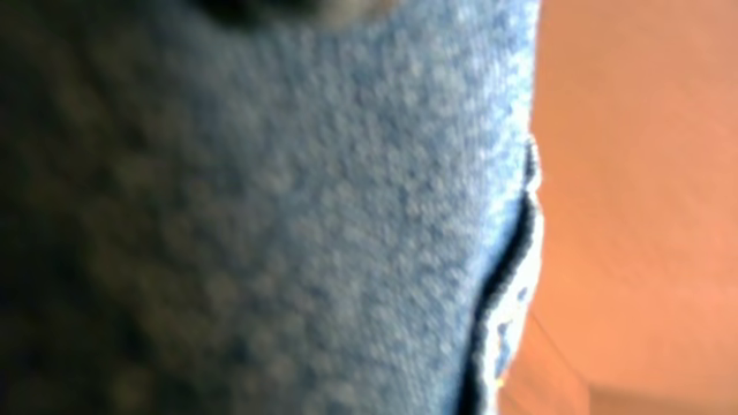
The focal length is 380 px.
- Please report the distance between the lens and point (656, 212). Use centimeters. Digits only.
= 37.4
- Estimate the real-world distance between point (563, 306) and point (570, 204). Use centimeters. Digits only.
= 30.8
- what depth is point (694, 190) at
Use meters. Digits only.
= 0.334
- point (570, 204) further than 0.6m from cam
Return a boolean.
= false
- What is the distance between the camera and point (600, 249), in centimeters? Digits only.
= 46.2
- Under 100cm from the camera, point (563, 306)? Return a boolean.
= true
